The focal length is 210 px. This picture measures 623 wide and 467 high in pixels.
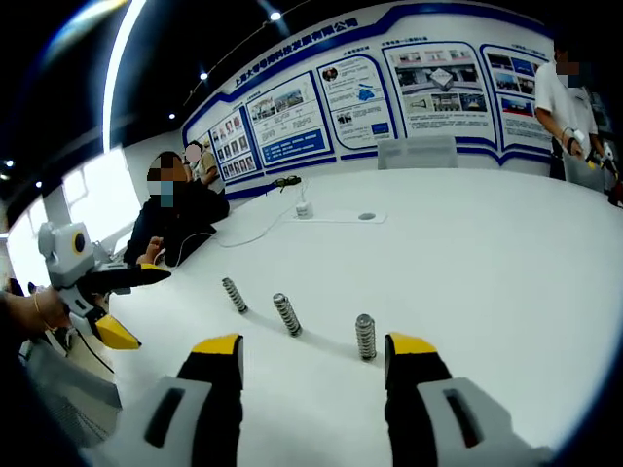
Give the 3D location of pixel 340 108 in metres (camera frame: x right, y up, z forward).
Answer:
(0.271, 1.427, 1.866)

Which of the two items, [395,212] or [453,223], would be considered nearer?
[453,223]

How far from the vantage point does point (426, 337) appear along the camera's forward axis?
168 millimetres

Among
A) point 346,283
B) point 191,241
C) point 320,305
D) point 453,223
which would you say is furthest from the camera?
point 191,241

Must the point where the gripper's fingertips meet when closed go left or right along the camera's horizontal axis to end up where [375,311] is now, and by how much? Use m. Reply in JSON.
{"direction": "right", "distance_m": 0.066}

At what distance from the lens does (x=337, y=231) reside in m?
0.44

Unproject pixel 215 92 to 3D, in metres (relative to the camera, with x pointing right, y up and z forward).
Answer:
(-1.703, 2.536, 2.520)

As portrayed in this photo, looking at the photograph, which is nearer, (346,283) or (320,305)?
(320,305)

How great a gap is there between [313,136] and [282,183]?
1.45 m

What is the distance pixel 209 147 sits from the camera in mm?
3272

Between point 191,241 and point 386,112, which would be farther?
point 386,112

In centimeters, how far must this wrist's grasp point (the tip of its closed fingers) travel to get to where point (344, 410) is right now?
8.2

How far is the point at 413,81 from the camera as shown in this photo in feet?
4.34

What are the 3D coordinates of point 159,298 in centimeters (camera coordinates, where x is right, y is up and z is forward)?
(-35.9, -13.2, 35.8)

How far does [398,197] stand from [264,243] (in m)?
0.39

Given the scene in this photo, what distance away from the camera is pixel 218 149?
10.428 feet

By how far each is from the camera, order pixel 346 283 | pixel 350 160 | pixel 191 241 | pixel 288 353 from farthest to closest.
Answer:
pixel 350 160 → pixel 191 241 → pixel 346 283 → pixel 288 353

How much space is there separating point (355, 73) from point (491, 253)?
218.3 centimetres

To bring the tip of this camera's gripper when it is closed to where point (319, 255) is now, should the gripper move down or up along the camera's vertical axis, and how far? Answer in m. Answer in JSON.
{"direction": "up", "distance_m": 0.036}

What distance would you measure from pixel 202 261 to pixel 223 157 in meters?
3.43

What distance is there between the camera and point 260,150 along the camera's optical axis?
273.4 cm

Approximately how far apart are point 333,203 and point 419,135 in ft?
5.45

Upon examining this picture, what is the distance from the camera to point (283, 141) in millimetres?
2459

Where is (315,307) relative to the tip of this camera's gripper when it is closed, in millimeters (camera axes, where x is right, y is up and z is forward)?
(-3, -24, 127)

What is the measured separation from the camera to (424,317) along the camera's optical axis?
189 mm

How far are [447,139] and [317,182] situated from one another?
2.242 ft

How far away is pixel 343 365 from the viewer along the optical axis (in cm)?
16.9
